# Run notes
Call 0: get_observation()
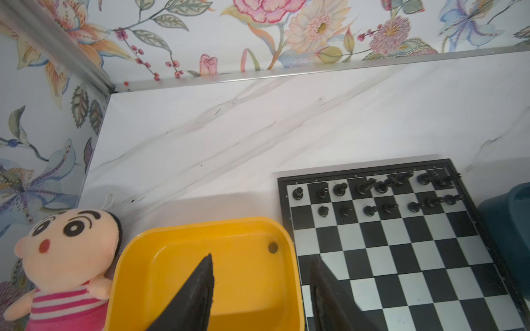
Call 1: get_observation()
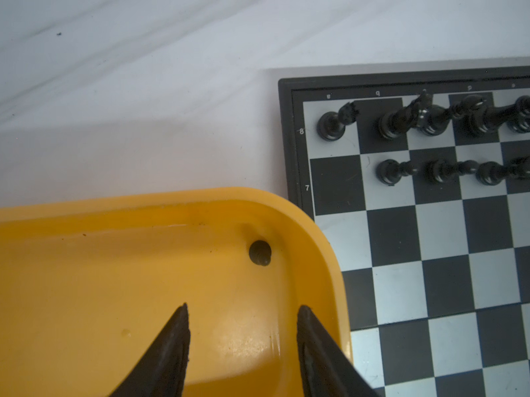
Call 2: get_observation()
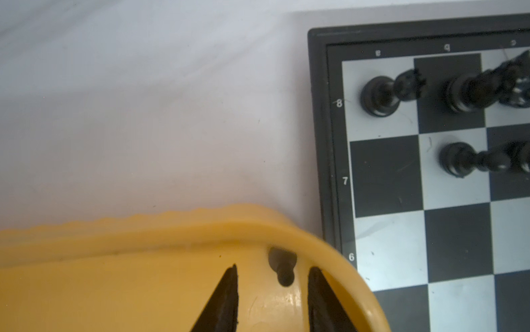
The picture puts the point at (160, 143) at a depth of 12.6 cm.
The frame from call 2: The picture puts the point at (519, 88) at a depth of 8.1 cm.
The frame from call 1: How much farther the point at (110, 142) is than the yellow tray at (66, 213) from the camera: 6.3 cm.
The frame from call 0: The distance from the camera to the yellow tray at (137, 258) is 28.1 cm.
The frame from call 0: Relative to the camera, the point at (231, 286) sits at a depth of 29.2 cm.
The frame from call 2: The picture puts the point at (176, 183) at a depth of 12.8 cm.
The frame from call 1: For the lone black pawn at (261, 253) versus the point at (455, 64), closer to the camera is the lone black pawn at (261, 253).
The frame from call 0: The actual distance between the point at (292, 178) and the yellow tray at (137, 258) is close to 27.3 cm.
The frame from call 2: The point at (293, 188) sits 13.0 cm from the camera.
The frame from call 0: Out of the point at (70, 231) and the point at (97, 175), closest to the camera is the point at (70, 231).
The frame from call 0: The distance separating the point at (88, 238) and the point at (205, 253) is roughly 16.3 cm.
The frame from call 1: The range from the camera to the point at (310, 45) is 17.5 cm.
